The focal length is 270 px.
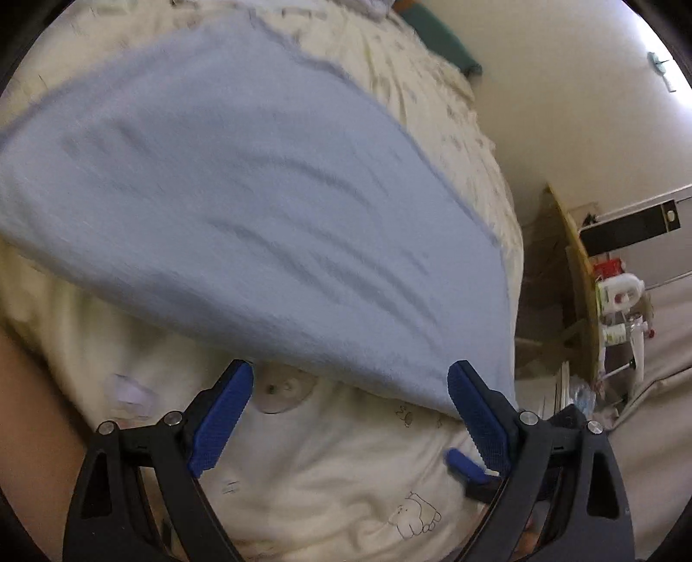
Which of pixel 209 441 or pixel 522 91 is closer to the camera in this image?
pixel 209 441

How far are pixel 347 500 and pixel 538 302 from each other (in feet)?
4.979

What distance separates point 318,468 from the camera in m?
0.178

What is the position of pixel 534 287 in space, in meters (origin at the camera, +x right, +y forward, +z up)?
(1.038, 1.208, -0.003)

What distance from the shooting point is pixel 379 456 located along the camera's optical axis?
8.57 inches

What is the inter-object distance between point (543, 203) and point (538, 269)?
38.8 centimetres

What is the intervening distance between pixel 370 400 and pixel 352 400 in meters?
0.021

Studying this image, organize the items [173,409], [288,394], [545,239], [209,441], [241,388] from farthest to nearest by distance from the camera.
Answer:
1. [545,239]
2. [288,394]
3. [173,409]
4. [241,388]
5. [209,441]

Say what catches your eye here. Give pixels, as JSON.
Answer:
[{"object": "cloth", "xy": [242, 203]}]

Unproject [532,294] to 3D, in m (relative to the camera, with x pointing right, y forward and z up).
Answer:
(1.045, 1.232, -0.044)

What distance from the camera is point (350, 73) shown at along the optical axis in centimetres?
35.2

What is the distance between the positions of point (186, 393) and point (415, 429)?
23.3 cm

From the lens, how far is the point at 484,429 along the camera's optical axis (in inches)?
2.92

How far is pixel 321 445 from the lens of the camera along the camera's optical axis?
0.615ft

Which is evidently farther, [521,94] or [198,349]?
[521,94]

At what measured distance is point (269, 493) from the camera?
0.146 m

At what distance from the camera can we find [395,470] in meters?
0.218

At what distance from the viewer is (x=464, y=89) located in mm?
844
